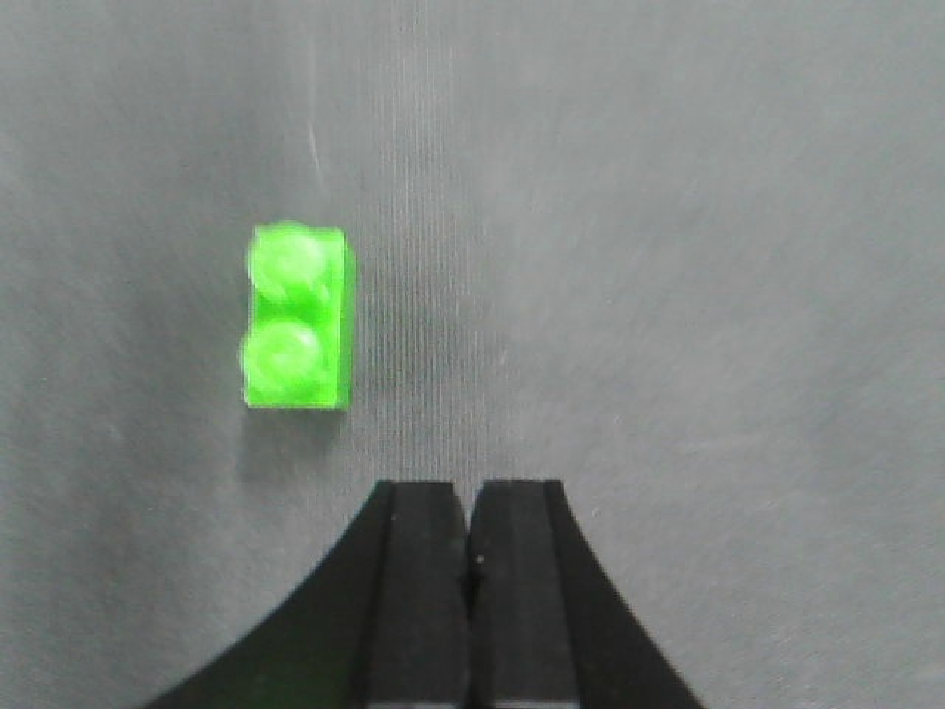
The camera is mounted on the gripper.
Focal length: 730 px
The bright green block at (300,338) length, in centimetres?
I make the bright green block at (300,338) about 6 centimetres.
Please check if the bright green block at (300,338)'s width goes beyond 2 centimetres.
Yes.
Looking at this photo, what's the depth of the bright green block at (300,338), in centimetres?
Depth: 24 centimetres.
